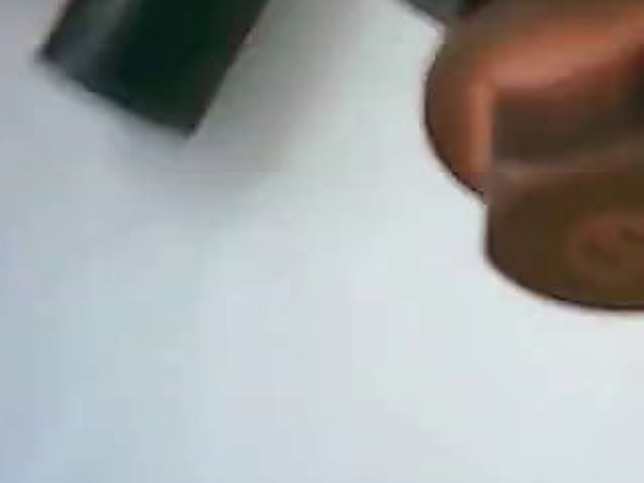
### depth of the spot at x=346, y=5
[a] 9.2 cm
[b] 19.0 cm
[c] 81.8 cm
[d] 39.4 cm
[b] 19.0 cm

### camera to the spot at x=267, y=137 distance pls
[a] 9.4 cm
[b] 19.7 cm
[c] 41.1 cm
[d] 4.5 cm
[b] 19.7 cm

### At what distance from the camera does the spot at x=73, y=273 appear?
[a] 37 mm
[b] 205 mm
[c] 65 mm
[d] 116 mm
[b] 205 mm

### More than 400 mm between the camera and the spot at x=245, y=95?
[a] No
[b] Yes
[a] No

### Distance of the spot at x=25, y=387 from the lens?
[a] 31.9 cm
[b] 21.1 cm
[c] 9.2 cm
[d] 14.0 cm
[b] 21.1 cm

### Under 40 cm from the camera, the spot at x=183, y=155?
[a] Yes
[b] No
[a] Yes

